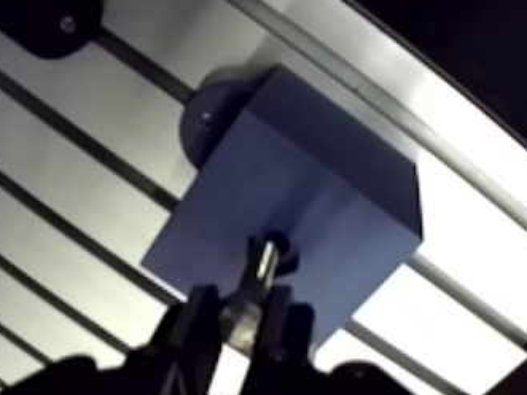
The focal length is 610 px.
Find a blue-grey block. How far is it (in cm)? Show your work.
Position in the image: (304, 177)
Endpoints: (207, 162), (378, 284)
Size in the image = √((378 − 207)² + (284 − 162)²) = 210 px
Physical size ≈ 7.2 cm
Distance from the camera = focal length × physical size ÷ size in the image = 610 × 7.2 ÷ 210 = 20.9 cm
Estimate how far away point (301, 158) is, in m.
0.19
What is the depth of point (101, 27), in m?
0.25
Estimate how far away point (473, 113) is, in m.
0.25
